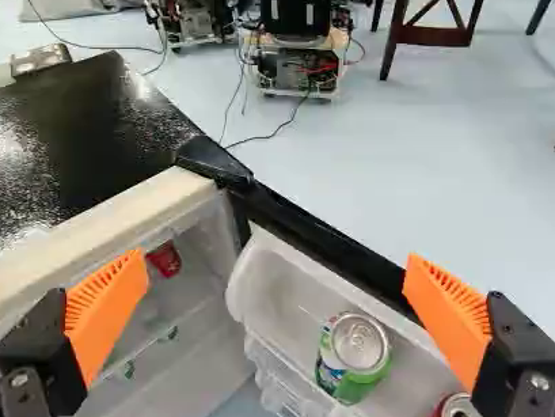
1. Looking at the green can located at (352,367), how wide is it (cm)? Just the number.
6.2
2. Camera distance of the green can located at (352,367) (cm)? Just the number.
27.9
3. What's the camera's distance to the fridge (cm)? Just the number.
37.6
